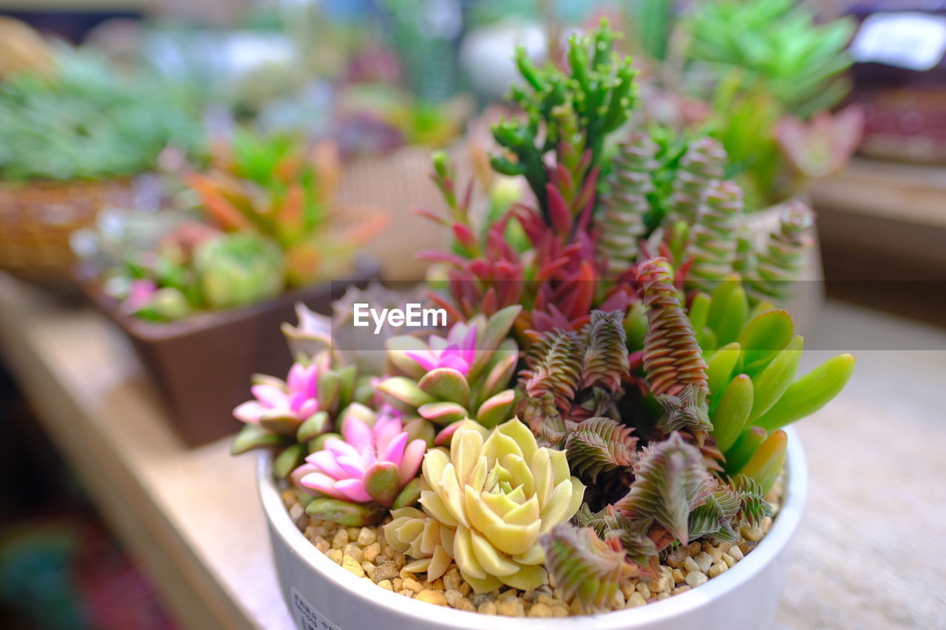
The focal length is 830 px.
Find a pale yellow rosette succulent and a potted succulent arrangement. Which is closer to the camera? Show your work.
Pale yellow rosette succulent: pixel (489, 505), depth ≈ 22.1 cm
Potted succulent arrangement: pixel (554, 399), depth ≈ 24.5 cm
Comparison: 22.1 < 24.5
Closer to the camera: pale yellow rosette succulent
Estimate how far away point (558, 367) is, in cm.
24.0
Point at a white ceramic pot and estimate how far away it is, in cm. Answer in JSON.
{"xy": [395, 610], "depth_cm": 21.5}
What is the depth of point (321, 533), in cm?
25.2
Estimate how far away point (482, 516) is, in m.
0.217
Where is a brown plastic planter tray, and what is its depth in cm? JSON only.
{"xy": [218, 352], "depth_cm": 37.0}
